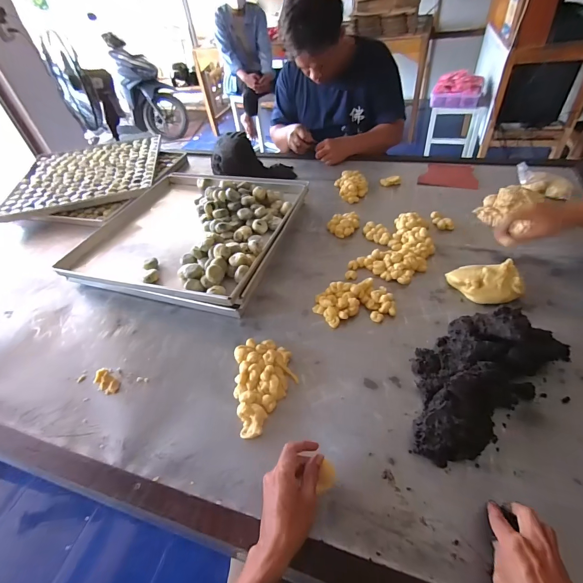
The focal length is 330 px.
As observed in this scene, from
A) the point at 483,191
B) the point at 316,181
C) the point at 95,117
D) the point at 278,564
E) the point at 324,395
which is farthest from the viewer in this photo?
the point at 95,117

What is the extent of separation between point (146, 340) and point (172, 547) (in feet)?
2.445

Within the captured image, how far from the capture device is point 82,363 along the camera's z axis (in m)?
0.679

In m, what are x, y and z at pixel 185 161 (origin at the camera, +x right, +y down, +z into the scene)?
(-0.438, -0.536, 1.354)

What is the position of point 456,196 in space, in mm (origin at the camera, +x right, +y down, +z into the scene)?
(495, -285, 983)

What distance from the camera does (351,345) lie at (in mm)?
642

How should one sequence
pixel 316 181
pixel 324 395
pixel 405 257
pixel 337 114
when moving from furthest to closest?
pixel 337 114
pixel 316 181
pixel 405 257
pixel 324 395

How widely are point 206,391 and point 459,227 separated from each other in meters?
0.760

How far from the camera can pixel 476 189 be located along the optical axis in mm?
984

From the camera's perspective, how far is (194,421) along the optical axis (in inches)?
22.52

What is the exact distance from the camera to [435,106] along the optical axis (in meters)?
2.099

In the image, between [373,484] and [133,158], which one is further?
[133,158]

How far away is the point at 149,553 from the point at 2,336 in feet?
2.579

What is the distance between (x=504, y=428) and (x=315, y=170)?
3.309ft

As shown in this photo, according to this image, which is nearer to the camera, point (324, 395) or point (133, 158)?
point (324, 395)

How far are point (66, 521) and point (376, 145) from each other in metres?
1.817

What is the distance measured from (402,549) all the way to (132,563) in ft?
3.283

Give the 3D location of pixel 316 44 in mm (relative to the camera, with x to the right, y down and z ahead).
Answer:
(78, -768, 1021)

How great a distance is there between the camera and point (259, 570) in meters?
0.359

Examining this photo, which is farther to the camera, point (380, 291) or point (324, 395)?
point (380, 291)

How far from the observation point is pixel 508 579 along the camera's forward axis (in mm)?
338

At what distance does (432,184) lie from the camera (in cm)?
104.9

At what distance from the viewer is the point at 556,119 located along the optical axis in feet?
6.645
